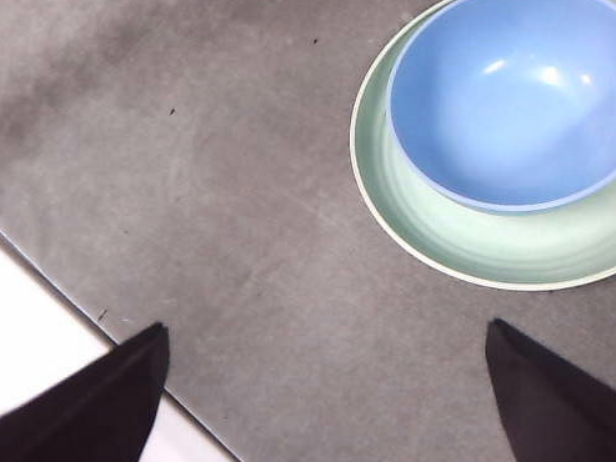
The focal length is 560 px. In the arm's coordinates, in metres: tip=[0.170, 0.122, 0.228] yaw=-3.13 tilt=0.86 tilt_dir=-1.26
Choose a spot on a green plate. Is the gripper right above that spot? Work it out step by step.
Green plate: pixel (582, 242)
Going straight down, the gripper lands at: (451, 419)
Error right in the picture ≈ 0.079 m
Error up in the picture ≈ 0.089 m
Picture right, in the arm's axes = (cos(yaw), sin(yaw)) = (cos(-3.13), sin(-3.13)) = (-1.000, -0.012)
Picture up, in the arm's axes = (-sin(yaw), cos(yaw)) = (0.012, -1.000)
Move = error right × picture right + error up × picture up = 0.079 × (-1.000, -0.012) + 0.089 × (0.012, -1.000) = (-0.078, -0.090) m
Goal = tip + move = (0.170, 0.122) + (-0.078, -0.090) = (0.092, 0.032) m
Length of the move = √((-0.078)² + (-0.090)²) = 0.119 m
Lined up (within 0.02 m)? 0.119 ≥ 0.02, so no
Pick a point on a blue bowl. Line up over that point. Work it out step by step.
Blue bowl: pixel (524, 93)
Going straight down, the gripper lands at: (451, 419)
Error right in the picture ≈ 0.062 m
Error up in the picture ≈ 0.191 m
Picture right, in the arm's axes = (cos(yaw), sin(yaw)) = (cos(-3.13), sin(-3.13)) = (-1.000, -0.012)
Picture up, in the arm's axes = (-sin(yaw), cos(yaw)) = (0.012, -1.000)
Move = error right × picture right + error up × picture up = 0.062 × (-1.000, -0.012) + 0.191 × (0.012, -1.000) = (-0.060, -0.192) m
Goal = tip + move = (0.170, 0.122) + (-0.060, -0.192) = (0.110, -0.070) m
Length of the move = √((-0.060)² + (-0.192)²) = 0.201 m
Lined up before the move (within 0.02 m)? 0.201 ≥ 0.02, so no
